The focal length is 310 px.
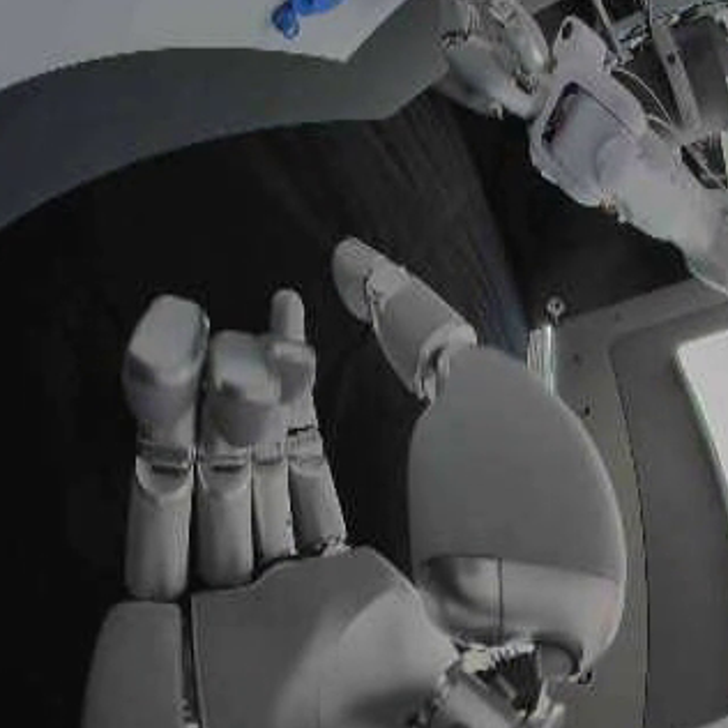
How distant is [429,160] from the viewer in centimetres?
175.9

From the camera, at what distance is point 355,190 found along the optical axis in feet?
3.751

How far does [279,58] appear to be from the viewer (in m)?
0.262

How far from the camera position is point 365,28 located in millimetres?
292

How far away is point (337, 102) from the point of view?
0.466m

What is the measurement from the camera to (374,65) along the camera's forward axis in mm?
407

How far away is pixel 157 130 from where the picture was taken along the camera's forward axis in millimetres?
226

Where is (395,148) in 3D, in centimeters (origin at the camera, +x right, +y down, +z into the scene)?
(16.4, -87.4, 143.0)

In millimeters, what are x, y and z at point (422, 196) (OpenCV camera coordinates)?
(329, -740, 1613)

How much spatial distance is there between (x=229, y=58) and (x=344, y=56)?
183mm

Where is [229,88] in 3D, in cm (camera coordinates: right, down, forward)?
(-13.6, -22.9, 25.4)

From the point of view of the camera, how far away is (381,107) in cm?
62.7

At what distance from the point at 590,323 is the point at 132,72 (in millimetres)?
3335

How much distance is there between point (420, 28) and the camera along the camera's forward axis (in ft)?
1.175
